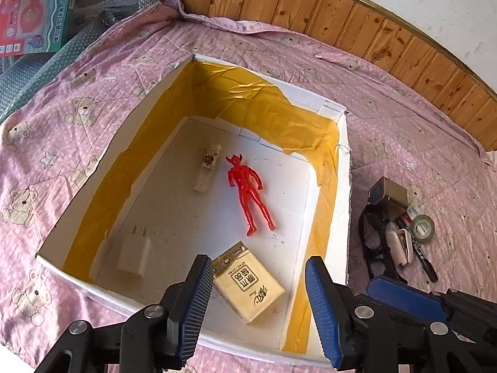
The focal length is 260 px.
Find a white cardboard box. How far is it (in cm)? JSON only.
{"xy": [88, 187], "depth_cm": 18.8}
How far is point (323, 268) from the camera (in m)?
0.110
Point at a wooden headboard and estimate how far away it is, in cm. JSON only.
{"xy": [301, 4], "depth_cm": 55.0}
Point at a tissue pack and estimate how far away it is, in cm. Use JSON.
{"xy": [250, 291], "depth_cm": 25.8}
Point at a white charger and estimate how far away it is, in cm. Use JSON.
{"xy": [135, 251], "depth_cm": 25.4}
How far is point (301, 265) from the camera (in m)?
0.318
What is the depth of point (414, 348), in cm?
6.3
